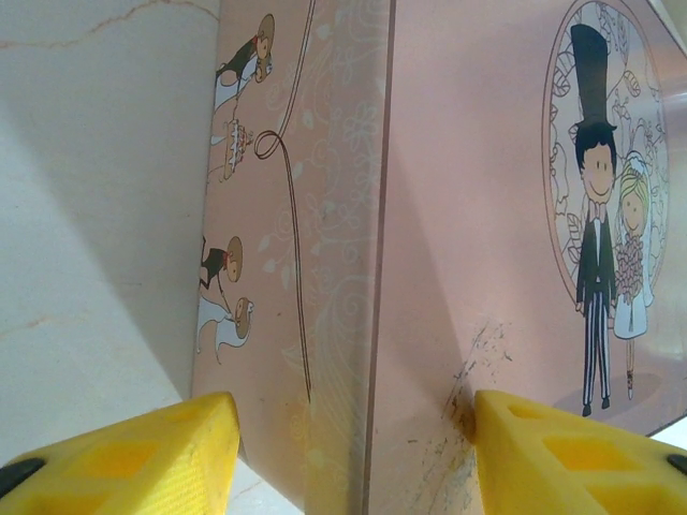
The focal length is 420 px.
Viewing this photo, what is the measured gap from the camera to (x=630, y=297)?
0.486 ft

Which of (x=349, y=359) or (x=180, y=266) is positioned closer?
(x=349, y=359)

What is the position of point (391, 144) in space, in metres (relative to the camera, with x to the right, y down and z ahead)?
(0.009, -0.020, 0.077)

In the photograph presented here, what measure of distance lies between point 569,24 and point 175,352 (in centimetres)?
14.9

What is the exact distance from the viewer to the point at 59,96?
11.2 cm

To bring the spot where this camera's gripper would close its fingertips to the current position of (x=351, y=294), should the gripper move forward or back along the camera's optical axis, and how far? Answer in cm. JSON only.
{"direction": "back", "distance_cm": 1.9}

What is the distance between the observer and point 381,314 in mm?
75

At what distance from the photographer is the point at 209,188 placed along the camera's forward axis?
13.0 centimetres

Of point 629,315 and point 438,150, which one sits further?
point 629,315

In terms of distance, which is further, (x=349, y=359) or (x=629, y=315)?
(x=629, y=315)

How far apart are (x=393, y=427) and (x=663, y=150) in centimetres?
16.9

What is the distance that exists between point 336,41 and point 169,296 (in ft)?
0.29

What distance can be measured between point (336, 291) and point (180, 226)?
3.00 inches

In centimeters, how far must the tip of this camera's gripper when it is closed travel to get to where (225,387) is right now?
3.8

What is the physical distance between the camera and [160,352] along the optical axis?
0.13 m

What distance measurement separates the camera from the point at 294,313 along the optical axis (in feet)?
0.29

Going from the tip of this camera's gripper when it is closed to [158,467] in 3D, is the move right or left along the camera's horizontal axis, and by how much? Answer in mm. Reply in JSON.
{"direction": "left", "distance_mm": 29}

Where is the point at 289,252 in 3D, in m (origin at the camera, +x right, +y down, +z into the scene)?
(-0.012, -0.001, 0.094)

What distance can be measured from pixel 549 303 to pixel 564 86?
5.9cm

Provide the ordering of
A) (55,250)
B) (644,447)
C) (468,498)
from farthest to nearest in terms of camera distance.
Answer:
(55,250)
(468,498)
(644,447)

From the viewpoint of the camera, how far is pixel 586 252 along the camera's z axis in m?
0.12

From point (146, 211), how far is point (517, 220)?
104 millimetres

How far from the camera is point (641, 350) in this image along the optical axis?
0.509ft

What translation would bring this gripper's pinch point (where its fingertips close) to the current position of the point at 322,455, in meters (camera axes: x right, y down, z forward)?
(-0.006, 0.002, -0.016)

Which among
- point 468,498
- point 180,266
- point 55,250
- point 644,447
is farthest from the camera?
point 180,266

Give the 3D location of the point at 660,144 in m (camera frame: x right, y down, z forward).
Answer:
(0.127, -0.045, 0.167)

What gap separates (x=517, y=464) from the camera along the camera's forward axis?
0.219 feet
